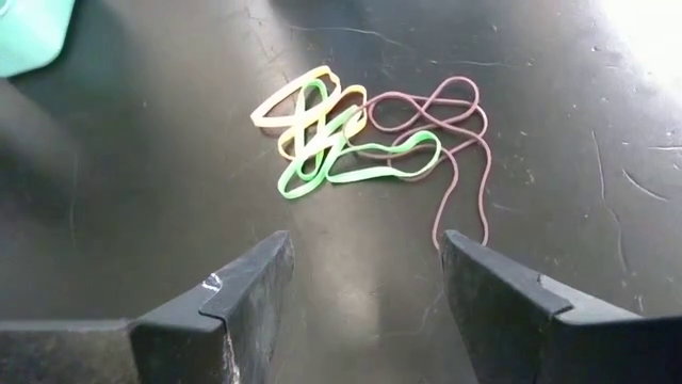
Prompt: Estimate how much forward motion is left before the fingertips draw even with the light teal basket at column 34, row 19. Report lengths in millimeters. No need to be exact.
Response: 274

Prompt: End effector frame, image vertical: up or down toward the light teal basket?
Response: up

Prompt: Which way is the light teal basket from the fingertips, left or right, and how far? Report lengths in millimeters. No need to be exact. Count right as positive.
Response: -306

